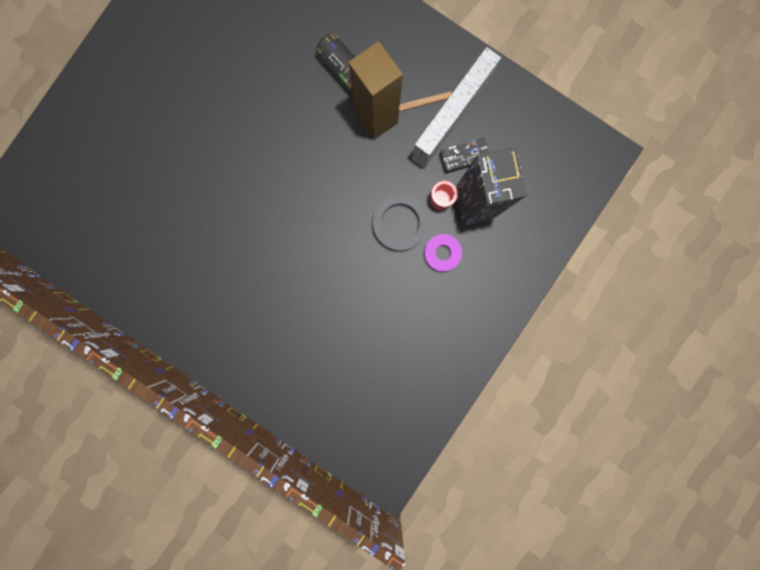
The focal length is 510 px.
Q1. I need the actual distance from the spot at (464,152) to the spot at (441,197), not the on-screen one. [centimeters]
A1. 10

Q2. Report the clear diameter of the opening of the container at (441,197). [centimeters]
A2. 4

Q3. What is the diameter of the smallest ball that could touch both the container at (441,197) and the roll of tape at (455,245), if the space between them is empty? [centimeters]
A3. 5

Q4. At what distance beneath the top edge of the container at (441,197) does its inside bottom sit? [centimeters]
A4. 5

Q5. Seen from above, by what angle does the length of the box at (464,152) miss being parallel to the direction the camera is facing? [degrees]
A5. 74

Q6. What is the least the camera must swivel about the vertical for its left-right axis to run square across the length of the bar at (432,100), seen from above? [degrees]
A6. 75

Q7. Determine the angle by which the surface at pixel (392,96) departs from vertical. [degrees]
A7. 0

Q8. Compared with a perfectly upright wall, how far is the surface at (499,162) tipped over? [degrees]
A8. 90

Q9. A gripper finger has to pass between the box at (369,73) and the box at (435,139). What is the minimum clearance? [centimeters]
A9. 6

